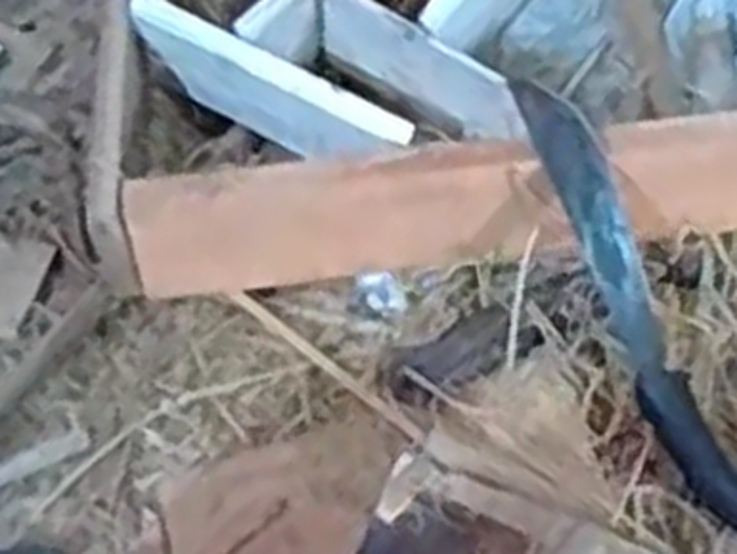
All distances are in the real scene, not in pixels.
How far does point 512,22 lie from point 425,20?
0.155 metres

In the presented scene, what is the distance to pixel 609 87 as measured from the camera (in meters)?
1.172

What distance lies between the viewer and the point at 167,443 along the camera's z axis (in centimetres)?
103.5

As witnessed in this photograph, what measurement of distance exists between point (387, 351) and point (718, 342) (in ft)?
0.795

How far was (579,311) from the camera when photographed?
104.4 cm

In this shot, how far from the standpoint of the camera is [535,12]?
1.228 metres

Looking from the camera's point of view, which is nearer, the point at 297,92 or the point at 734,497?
the point at 734,497

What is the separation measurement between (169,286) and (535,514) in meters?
0.410

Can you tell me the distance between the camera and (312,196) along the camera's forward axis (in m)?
1.029

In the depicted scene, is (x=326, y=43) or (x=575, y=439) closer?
(x=575, y=439)

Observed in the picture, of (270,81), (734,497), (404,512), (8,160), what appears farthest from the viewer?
(8,160)

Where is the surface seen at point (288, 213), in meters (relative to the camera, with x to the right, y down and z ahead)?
(-0.057, -0.045, 1.037)

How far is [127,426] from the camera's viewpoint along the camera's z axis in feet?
3.455

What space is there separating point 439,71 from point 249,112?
6.03 inches

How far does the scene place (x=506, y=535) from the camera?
0.731 meters

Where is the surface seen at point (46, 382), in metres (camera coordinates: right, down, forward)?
(-0.230, 0.075, 1.066)

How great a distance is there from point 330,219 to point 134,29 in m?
0.222

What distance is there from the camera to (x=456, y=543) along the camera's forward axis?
0.727 m

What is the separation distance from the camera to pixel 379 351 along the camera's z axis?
1.028m

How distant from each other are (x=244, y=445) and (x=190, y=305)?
0.140 metres

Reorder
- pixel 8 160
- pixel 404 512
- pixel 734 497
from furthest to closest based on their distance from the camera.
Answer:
pixel 8 160 → pixel 734 497 → pixel 404 512

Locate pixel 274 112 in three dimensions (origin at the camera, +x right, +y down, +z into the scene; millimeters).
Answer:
(-72, -127, 1115)
